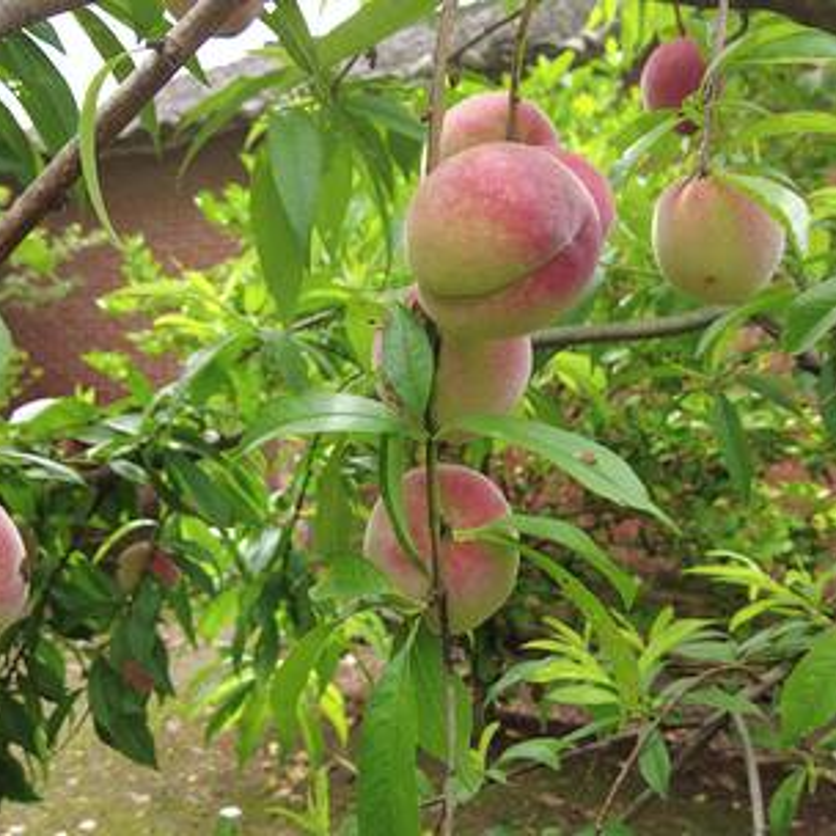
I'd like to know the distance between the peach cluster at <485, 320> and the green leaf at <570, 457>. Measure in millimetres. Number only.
58

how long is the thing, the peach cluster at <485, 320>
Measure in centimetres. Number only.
18.4

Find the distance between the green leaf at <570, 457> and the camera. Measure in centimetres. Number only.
56.6

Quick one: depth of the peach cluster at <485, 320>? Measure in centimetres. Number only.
55.6

